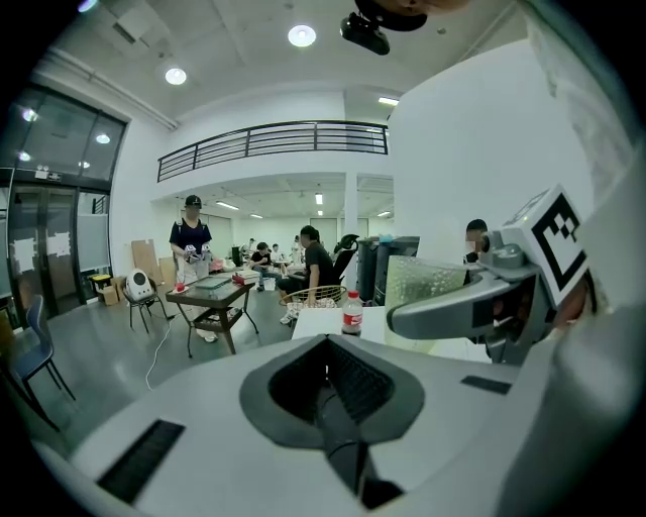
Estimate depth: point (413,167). Around 79.2 in.
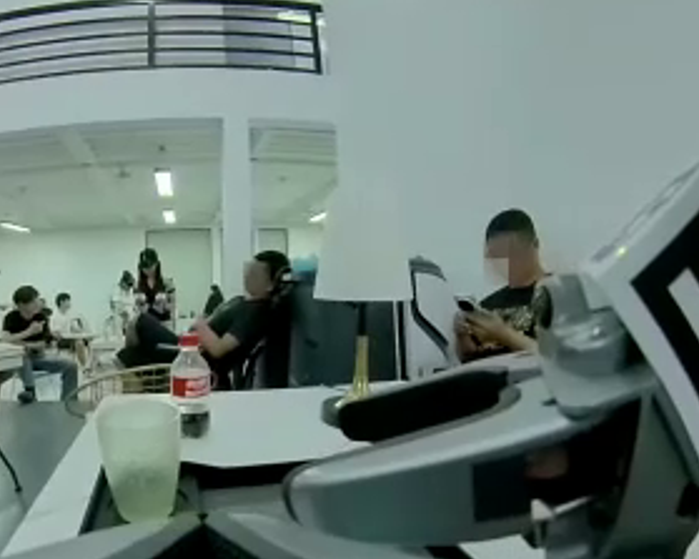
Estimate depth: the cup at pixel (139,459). Around 10.1 in.
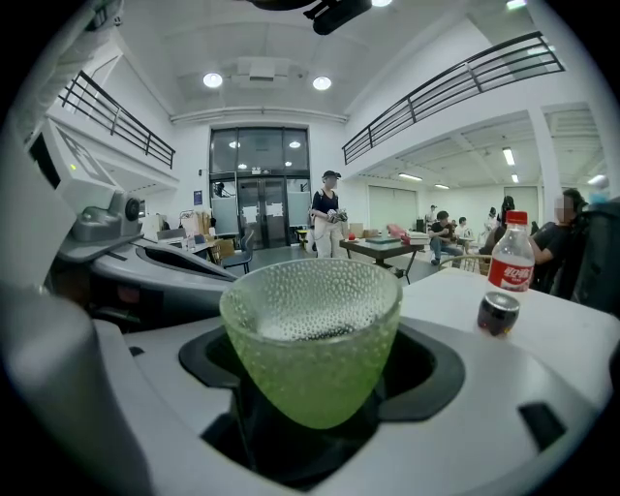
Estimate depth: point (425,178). Around 181.3 in.
